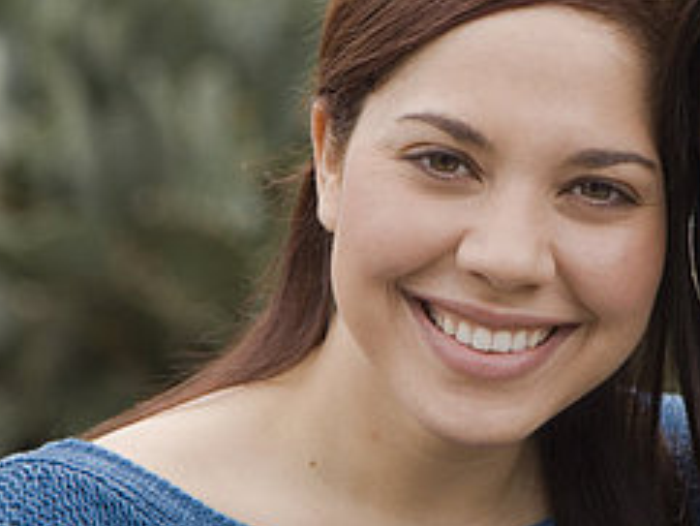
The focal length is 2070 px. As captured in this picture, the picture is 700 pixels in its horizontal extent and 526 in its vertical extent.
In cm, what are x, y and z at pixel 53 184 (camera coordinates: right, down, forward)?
(-71, -19, 509)

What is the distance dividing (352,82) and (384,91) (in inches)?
2.2

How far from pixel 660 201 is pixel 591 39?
191mm

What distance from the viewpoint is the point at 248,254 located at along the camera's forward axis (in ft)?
16.2

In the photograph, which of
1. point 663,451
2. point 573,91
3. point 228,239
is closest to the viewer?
point 573,91

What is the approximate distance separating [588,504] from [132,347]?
287 centimetres

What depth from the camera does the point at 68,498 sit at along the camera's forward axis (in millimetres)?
2101

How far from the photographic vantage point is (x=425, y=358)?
2155 mm

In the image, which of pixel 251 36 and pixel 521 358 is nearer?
pixel 521 358

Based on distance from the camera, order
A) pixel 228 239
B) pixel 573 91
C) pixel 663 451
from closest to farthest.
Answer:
pixel 573 91, pixel 663 451, pixel 228 239

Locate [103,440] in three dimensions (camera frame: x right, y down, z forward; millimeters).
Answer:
(-263, 189, 2264)

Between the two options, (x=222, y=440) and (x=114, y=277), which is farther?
(x=114, y=277)

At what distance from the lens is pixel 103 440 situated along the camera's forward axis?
7.43 feet

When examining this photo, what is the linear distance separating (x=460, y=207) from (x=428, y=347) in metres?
0.15

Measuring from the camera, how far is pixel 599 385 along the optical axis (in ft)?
7.76

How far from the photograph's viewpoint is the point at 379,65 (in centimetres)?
216

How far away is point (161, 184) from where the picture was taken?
16.4 ft

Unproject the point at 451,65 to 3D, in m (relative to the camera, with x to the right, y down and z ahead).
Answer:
(0.10, -0.20, 2.10)

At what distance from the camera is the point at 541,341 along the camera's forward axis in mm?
2148

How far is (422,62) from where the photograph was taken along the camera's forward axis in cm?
213

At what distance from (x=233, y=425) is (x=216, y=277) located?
8.61 ft

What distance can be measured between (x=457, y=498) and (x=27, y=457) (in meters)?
0.49

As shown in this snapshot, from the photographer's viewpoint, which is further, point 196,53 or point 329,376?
point 196,53
